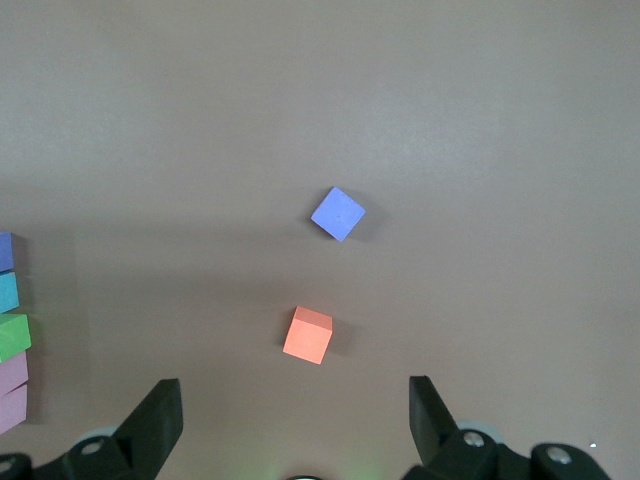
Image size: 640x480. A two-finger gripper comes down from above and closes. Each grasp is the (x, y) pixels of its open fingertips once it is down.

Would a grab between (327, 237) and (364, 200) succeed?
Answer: Yes

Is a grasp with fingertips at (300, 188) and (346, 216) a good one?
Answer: No

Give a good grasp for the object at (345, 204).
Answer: [[317, 196], [358, 228]]

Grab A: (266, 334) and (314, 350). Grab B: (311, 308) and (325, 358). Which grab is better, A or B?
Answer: B

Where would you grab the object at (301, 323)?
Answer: [[284, 325], [332, 341]]

